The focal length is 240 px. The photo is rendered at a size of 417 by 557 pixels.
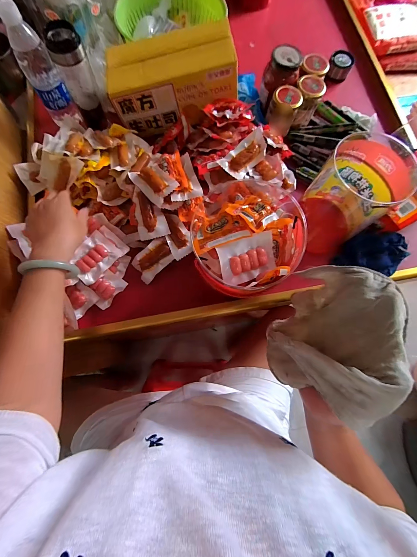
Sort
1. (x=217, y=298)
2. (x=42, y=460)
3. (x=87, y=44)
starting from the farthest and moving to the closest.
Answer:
(x=87, y=44), (x=217, y=298), (x=42, y=460)

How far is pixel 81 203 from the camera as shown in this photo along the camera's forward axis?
52.3 centimetres

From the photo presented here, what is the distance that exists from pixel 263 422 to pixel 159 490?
266mm

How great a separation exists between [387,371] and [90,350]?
0.63m

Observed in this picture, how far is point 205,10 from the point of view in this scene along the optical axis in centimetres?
67.2

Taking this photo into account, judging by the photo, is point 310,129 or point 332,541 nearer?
point 332,541

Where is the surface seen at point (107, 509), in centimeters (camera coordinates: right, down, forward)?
(-8.4, 19.0, 18.4)

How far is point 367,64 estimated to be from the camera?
67.7 cm

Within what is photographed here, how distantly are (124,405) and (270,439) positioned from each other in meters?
0.43

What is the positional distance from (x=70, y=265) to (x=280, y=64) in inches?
24.06

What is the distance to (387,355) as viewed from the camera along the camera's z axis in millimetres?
225

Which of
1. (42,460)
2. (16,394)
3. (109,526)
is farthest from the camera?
(16,394)

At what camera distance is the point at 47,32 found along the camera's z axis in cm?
42.8

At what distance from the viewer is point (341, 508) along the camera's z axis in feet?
0.71

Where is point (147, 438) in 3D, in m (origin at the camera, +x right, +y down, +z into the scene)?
(-0.068, 0.178, 0.254)

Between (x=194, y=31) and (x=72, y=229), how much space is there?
1.548ft

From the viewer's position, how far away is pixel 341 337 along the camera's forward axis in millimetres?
268

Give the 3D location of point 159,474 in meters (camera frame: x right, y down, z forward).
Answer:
(-0.047, 0.185, 0.215)

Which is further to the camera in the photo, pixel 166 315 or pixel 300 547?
pixel 166 315

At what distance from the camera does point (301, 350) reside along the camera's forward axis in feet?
0.97

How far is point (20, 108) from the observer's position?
608 mm

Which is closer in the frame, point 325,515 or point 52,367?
point 325,515

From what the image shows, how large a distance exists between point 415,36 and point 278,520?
2.40 meters
